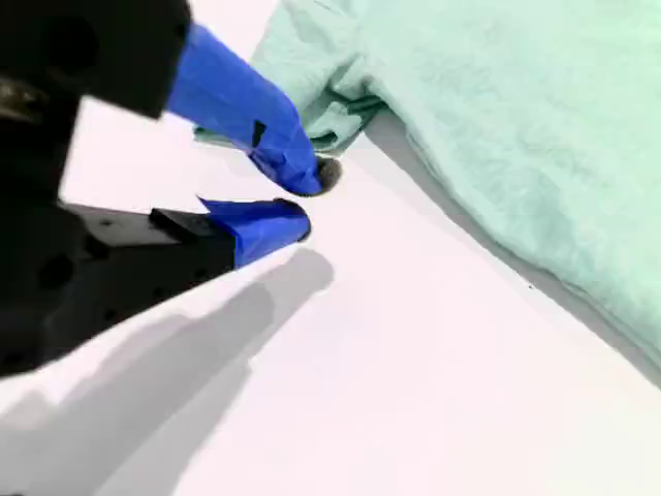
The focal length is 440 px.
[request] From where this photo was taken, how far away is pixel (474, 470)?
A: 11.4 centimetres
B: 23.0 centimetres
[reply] A
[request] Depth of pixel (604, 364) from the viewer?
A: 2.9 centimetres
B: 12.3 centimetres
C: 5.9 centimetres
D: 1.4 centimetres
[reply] B
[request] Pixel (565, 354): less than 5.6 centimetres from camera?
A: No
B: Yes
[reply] A
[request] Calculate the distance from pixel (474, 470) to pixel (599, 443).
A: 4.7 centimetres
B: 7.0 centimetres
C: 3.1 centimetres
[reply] C
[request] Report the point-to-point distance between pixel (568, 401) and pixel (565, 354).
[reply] 1.4 centimetres
